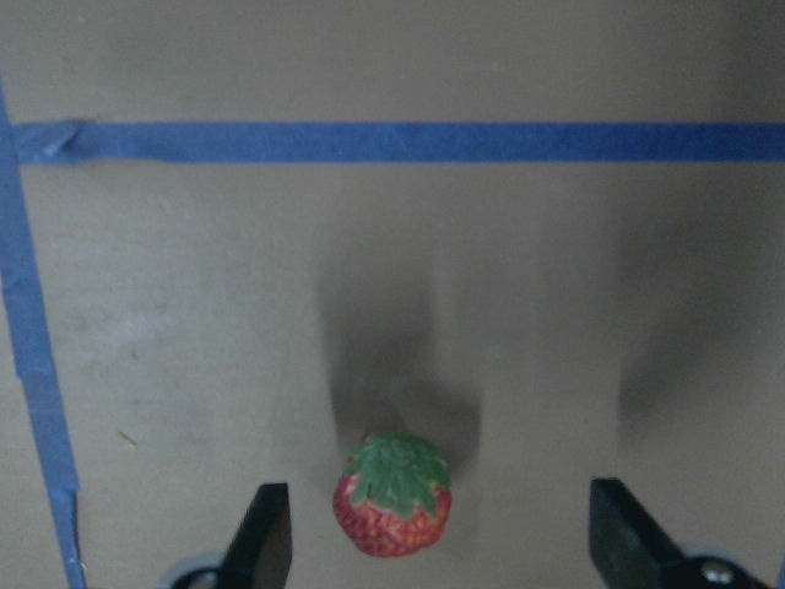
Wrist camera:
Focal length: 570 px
Input: Could you estimate how far the strawberry at <394, 497> is from the camera, in inches? No need to be exact. Format: JSON
Output: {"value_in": 6}
Input: 0.75 inches of clearance, enough for the strawberry at <394, 497>? Format: JSON
Output: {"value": false}
